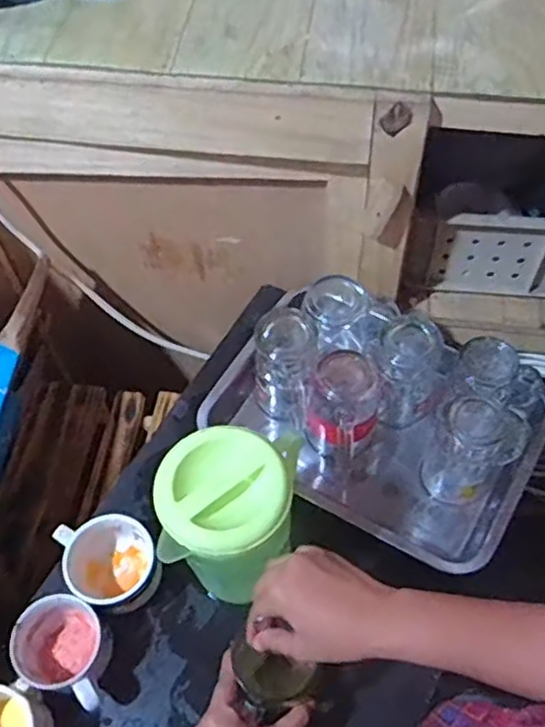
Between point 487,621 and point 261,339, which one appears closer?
point 487,621

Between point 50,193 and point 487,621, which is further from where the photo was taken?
point 50,193

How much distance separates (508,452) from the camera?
732 mm

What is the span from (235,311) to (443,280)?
0.966 feet

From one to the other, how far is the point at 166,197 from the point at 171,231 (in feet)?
0.186

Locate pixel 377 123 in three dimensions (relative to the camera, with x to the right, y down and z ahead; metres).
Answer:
(0.103, -0.232, 0.671)

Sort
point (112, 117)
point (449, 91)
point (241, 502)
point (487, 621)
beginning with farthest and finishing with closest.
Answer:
point (112, 117) → point (449, 91) → point (241, 502) → point (487, 621)

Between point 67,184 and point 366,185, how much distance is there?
35.4cm

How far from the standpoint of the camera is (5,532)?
2.856 ft

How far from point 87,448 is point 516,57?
722 millimetres

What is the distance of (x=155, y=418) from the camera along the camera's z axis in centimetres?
95.5

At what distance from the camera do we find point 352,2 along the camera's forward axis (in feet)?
2.385

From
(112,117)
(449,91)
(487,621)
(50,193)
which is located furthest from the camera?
(50,193)

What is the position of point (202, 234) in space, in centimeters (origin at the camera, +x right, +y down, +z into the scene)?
(-8.8, -16.3, 87.8)

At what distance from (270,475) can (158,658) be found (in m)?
0.260

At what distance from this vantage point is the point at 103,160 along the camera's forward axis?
778mm

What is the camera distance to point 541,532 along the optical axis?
5.147 feet

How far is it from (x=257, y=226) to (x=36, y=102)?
28.0 cm

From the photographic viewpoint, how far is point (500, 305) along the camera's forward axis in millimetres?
922

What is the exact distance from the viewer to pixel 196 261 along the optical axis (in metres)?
0.914

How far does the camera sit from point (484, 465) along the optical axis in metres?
0.664

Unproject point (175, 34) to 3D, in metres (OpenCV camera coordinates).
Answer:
(-0.098, -0.332, 0.708)
